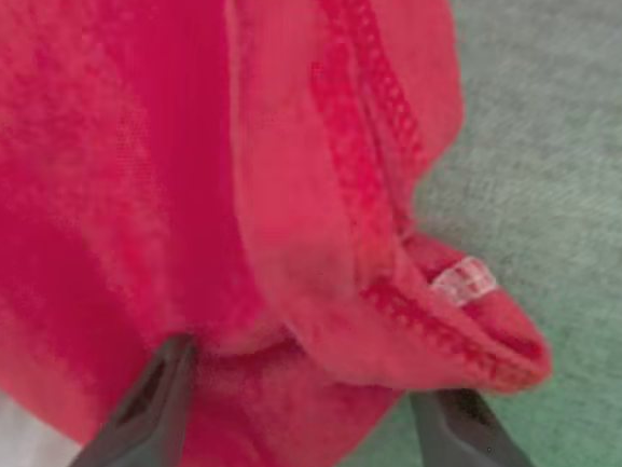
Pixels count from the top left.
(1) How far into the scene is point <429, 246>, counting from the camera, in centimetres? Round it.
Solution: 9 centimetres, roughly.
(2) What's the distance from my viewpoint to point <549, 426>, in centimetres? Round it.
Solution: 9 centimetres or so.
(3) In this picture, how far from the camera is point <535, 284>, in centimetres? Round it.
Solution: That's 8 centimetres.
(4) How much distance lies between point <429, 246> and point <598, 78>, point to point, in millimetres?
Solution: roughly 34 millimetres
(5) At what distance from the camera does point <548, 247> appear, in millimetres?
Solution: Point <548, 247> sits about 83 millimetres away.
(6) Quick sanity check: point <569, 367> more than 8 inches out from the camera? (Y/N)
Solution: N
